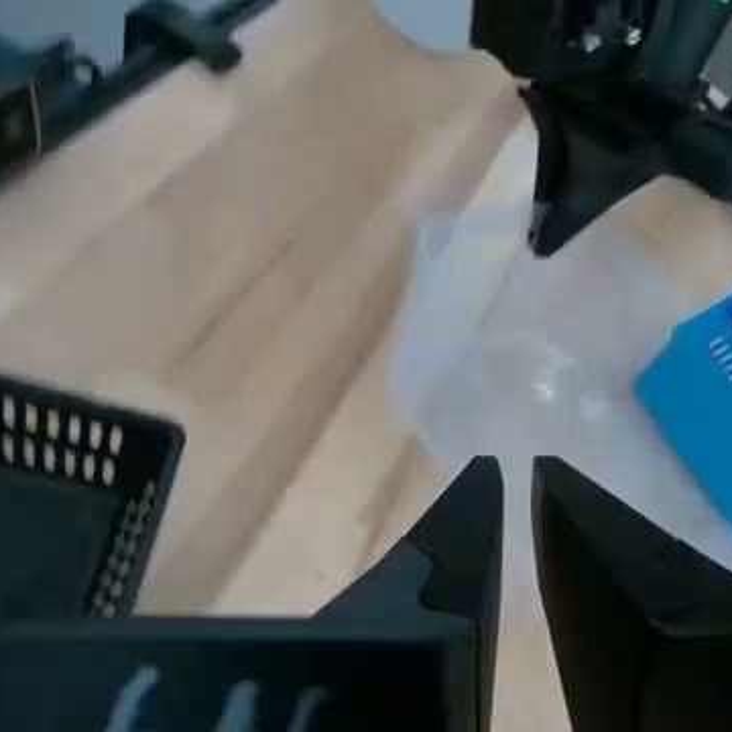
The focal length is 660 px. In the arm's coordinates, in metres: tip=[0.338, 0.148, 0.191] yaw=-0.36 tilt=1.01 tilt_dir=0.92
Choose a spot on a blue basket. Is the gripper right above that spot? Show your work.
Blue basket: pixel (714, 405)
Going straight down, the gripper lands at: (272, 665)
Gap right in the image ~ 0.227 m
Gap up in the image ~ 0.150 m
Image right, in the arm's axes = (cos(yaw), sin(yaw)) = (cos(-0.36), sin(-0.36)) = (0.936, -0.352)
Image up, in the arm's axes = (-sin(yaw), cos(yaw)) = (0.352, 0.936)
Move = gap right * image right + gap up * image up = 0.227 * (0.936, -0.352) + 0.150 * (0.352, 0.936) = (0.265, 0.060) m
Goal = tip + move = (0.338, 0.148) + (0.265, 0.060) = (0.603, 0.208) m
Distance to move = sqrt(0.265**2 + 0.060**2) = 0.272 m
Lined up (within 0.02 m)? 0.272 >= 0.02, so no
